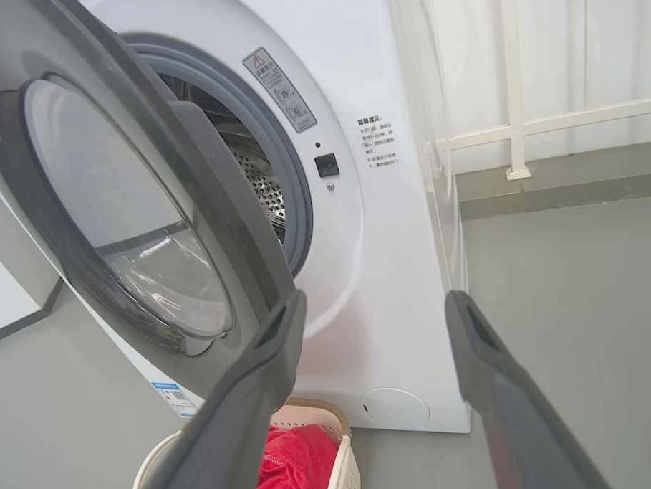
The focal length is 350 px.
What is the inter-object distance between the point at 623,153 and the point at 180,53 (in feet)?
3.883

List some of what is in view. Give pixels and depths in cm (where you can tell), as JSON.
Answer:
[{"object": "door", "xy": [122, 165]}, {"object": "white railing", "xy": [587, 115], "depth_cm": 85.9}]

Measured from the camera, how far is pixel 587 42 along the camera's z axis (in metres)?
0.787

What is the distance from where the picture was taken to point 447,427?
464mm

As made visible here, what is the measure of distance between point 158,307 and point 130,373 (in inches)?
22.81

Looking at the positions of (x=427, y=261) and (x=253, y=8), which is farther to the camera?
(x=427, y=261)

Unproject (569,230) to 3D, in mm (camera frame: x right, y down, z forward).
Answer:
(630, -35, 829)

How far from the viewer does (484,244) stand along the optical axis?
0.893 meters

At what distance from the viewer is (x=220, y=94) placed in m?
0.332

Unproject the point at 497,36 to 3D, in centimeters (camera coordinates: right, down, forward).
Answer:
(42.1, -51.1, 80.4)

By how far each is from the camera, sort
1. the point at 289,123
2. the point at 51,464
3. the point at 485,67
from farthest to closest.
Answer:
the point at 485,67
the point at 51,464
the point at 289,123

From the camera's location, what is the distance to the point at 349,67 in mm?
274

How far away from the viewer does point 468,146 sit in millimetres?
970

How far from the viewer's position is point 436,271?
1.122 feet

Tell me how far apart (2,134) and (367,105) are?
0.378 metres

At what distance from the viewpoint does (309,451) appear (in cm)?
41.9

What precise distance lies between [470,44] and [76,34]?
0.910 meters

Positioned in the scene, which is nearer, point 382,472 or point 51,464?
point 382,472
